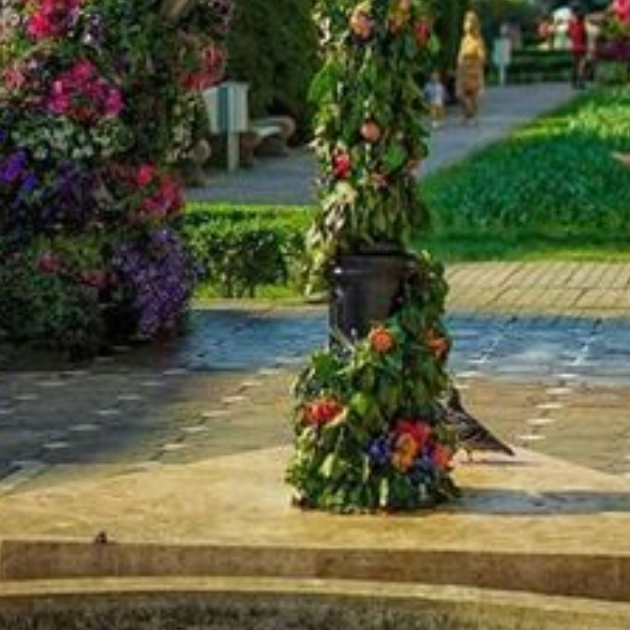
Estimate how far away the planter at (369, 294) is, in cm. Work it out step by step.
Edges: (358, 248), (358, 340)
Actual size ~ 29.9 cm
Size in the image = 340 - 248 = 92 px
Focal length ~ 2970 px
Depth = focal length * actual size / size in the image = 2970 * 29.9 / 92 = 965.2 cm
